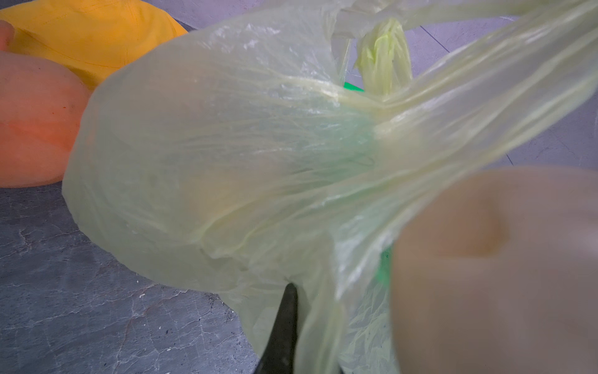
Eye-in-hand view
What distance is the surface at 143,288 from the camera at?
approximately 8.9 inches
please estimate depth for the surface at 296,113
approximately 3.7 inches
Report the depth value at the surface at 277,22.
approximately 3.9 inches
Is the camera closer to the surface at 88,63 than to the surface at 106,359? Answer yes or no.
no
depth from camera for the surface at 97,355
approximately 7.5 inches
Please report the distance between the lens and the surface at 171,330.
approximately 8.8 inches
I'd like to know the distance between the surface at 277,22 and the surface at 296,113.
approximately 1.7 inches
